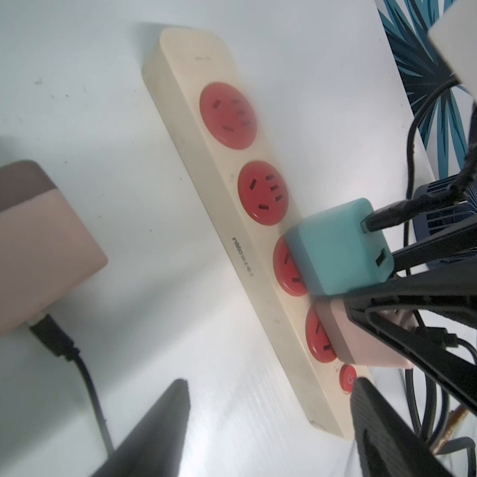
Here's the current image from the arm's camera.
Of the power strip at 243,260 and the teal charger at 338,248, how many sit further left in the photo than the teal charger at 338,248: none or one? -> One.
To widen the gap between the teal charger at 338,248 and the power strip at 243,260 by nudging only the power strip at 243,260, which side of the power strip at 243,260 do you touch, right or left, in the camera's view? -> Right.
